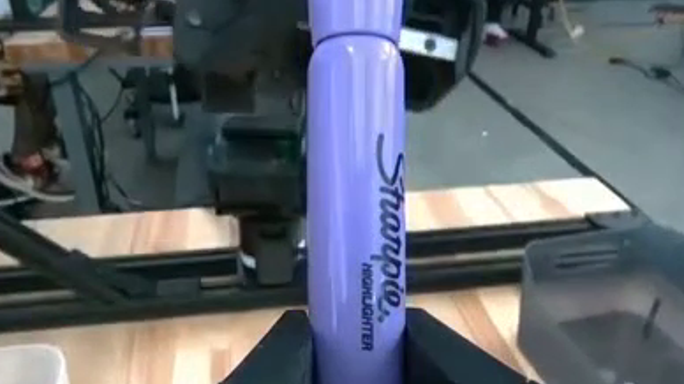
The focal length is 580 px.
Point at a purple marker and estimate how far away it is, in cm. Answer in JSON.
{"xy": [355, 265], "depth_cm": 9.3}
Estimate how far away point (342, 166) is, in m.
0.093
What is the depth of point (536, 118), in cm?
313.0
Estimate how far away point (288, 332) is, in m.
0.094
